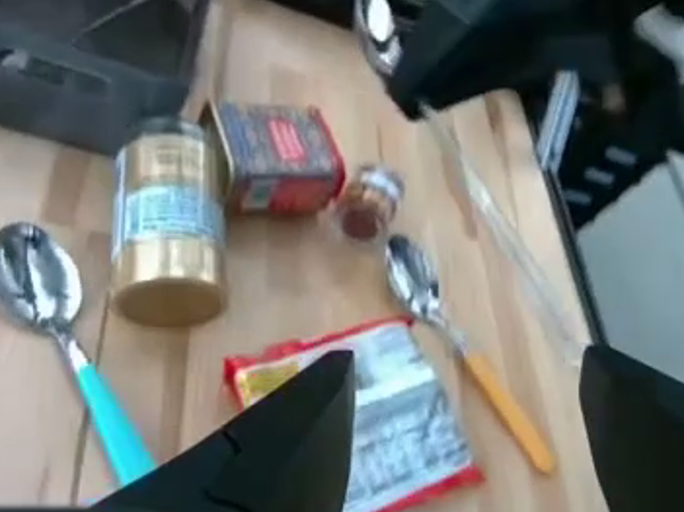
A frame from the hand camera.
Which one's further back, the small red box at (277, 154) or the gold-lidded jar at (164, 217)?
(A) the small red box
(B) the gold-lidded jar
A

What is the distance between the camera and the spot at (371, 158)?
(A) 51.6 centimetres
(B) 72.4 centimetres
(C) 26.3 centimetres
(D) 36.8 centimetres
A

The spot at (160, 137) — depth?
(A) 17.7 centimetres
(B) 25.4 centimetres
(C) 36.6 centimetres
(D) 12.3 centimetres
C

